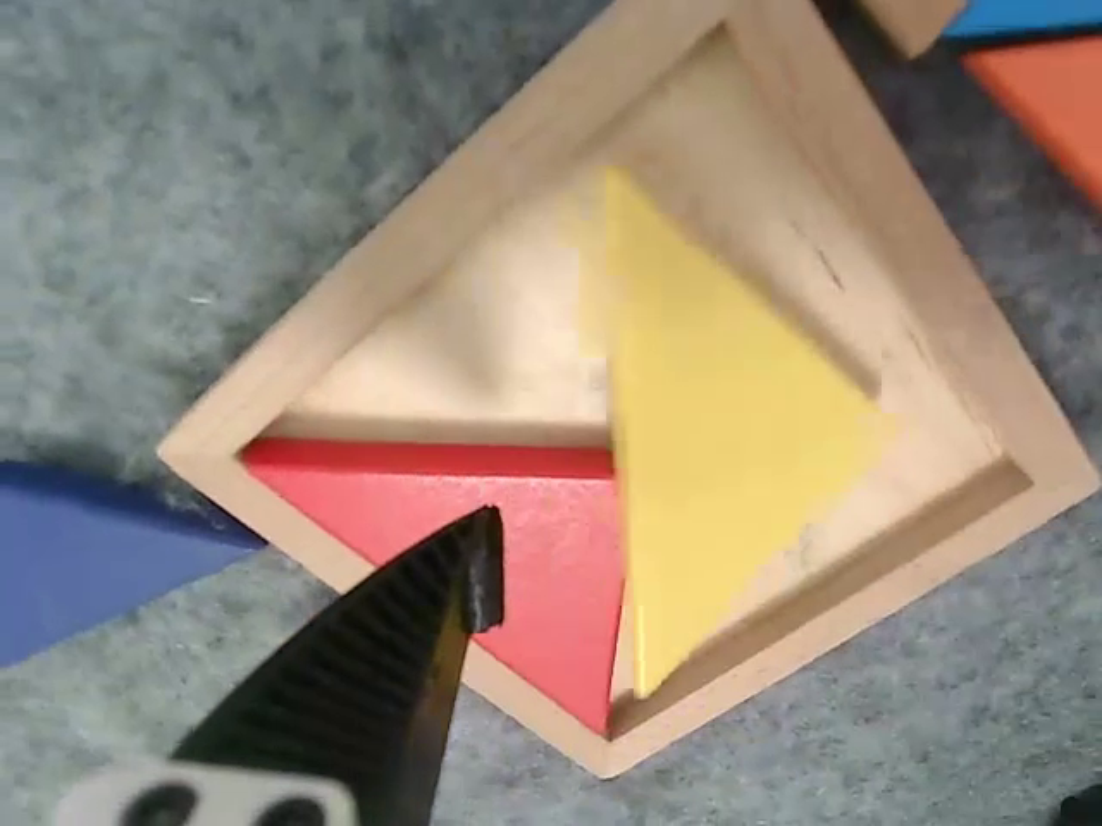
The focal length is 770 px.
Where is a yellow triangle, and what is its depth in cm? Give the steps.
Position in the image: (741, 431)
Edge pixels: (613, 434), (877, 410)
Size in the image = √((877 - 613)² + (434 - 410)²) = 265 px
Real size ≈ 4.8 cm
Distance from the camera = focal length × real size / size in the image = 770 × 4.8 / 265 = 13.9 cm
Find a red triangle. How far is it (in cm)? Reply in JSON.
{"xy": [381, 498], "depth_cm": 14.2}
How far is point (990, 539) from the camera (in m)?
0.150
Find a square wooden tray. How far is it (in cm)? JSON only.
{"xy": [729, 104], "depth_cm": 11.9}
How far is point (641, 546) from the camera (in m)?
0.146
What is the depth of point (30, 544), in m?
0.143
